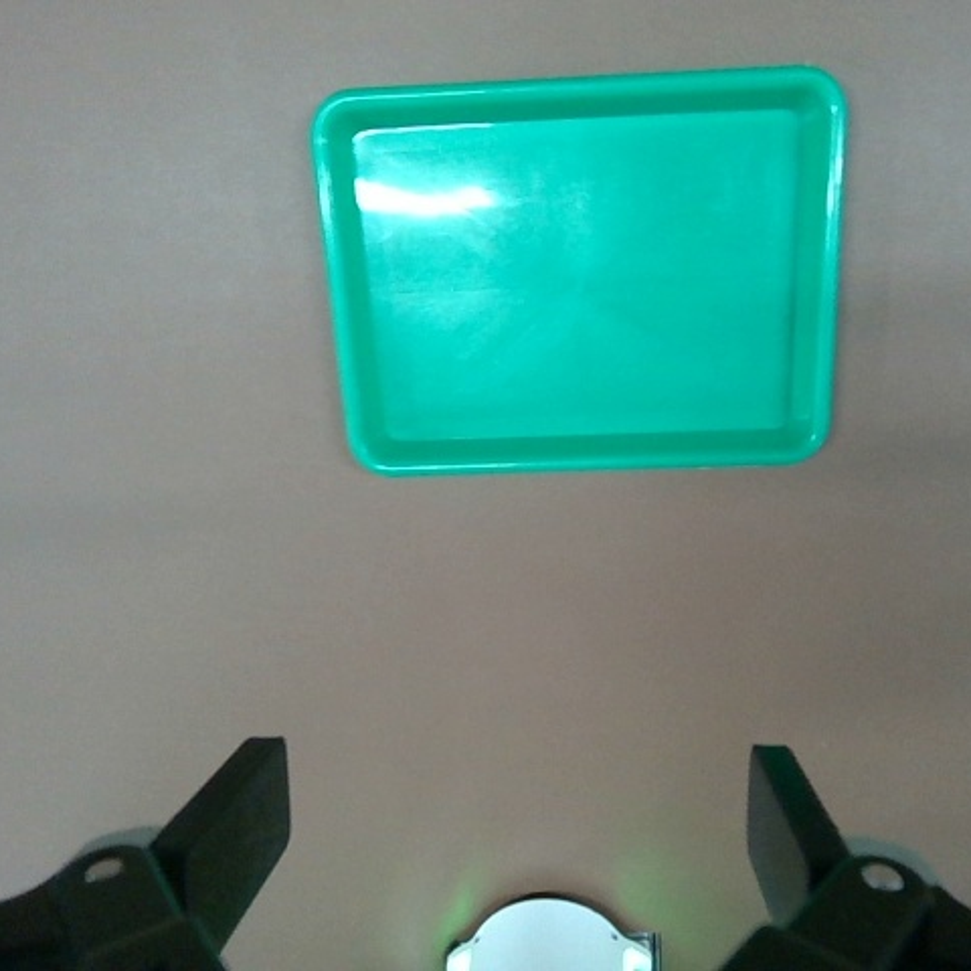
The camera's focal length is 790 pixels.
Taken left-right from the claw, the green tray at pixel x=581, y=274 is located 2 cm to the right.
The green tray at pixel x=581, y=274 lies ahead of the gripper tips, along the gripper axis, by 39 cm.
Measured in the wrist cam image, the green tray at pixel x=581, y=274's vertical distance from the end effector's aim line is 18 cm up.
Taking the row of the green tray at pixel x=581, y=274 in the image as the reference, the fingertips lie below it.
